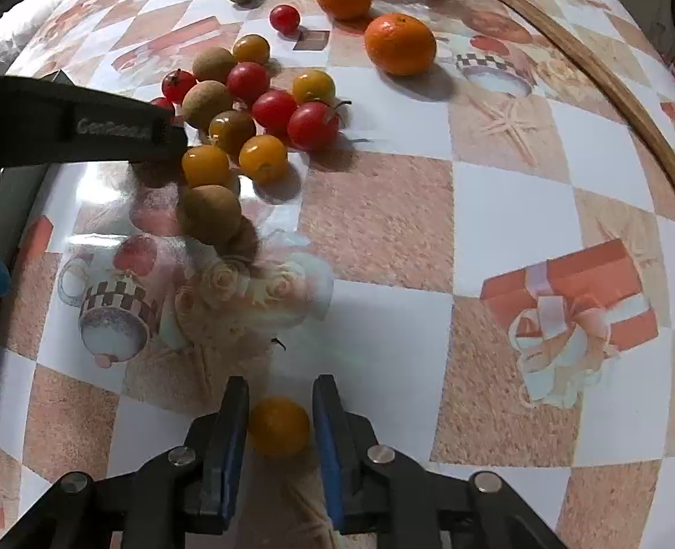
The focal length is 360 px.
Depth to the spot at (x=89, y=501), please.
0.052 metres
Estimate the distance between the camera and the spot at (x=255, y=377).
0.128 metres
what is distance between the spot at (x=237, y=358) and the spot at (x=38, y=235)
0.156 metres
